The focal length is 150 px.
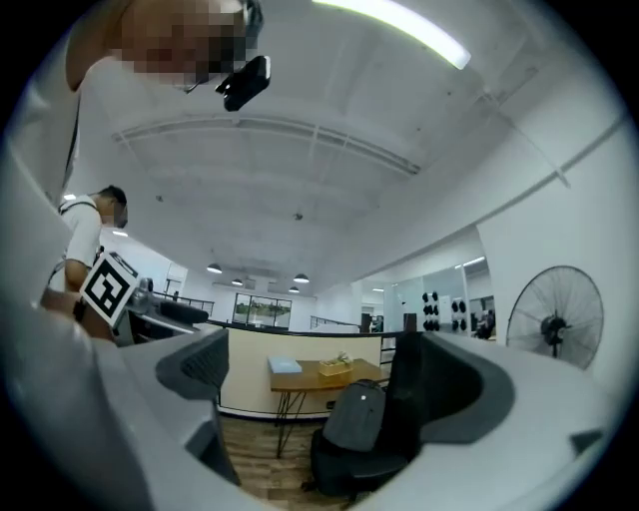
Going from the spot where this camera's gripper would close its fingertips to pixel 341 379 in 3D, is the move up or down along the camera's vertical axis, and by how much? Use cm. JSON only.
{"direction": "down", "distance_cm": 90.7}

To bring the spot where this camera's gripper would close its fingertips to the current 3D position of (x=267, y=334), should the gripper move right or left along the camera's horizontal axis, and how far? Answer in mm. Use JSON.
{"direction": "left", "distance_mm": 547}

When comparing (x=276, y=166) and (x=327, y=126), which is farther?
(x=276, y=166)

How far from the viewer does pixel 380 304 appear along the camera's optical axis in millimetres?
5655

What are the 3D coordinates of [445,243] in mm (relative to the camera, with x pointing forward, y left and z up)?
(1704, -1696, 194)

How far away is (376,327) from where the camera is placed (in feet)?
17.997

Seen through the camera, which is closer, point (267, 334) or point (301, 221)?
point (267, 334)

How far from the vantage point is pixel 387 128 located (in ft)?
4.966

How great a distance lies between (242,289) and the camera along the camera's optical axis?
719.7 cm

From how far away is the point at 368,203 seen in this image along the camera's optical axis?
123.27 inches

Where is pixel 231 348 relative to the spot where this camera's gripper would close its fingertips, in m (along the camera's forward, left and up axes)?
(1.152, 0.903, -0.877)

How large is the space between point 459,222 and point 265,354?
8.537 ft

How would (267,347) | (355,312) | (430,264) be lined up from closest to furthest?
(267,347) < (430,264) < (355,312)

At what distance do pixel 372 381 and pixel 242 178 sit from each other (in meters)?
3.611

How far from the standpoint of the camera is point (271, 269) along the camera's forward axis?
7.544 m

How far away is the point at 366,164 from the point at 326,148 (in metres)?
0.741

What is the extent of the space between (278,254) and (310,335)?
4.849m

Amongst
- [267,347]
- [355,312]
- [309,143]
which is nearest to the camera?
[267,347]

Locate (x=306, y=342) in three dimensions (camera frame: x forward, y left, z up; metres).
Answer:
(1.477, 0.159, -0.913)

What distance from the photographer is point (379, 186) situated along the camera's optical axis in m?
2.759

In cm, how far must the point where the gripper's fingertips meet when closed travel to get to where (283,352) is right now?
163.0

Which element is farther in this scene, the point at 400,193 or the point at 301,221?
the point at 301,221

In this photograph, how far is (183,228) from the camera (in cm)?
416.9

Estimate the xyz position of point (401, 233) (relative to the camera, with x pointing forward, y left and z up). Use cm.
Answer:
(236.3, -137.1, 41.1)

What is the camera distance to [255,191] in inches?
117.20

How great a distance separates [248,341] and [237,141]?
288.3cm

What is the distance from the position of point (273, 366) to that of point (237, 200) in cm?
351.6
